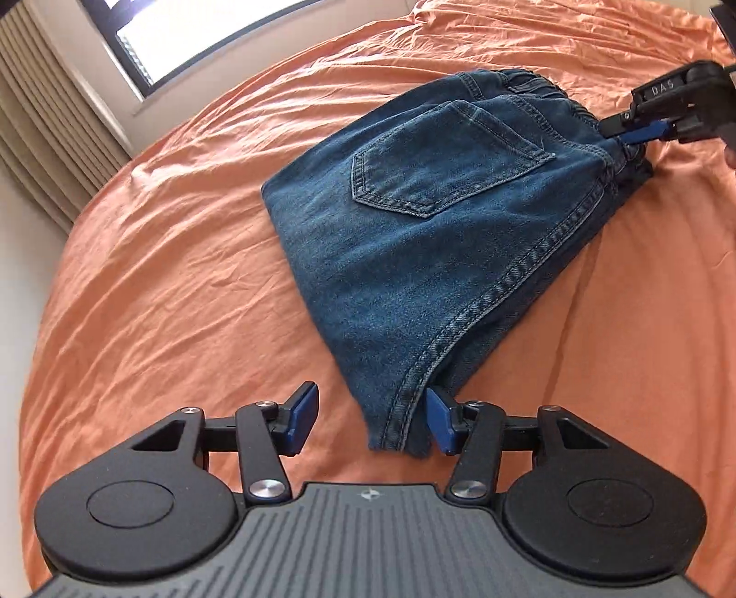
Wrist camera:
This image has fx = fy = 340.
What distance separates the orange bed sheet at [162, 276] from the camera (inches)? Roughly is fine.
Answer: 13 inches
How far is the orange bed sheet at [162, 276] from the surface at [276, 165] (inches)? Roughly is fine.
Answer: 7 inches
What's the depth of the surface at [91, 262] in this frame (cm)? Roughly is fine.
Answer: 42 centimetres
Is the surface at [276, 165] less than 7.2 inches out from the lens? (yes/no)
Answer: No
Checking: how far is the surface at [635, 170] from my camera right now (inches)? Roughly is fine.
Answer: 9 inches
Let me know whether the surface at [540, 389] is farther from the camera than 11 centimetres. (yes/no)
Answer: Yes
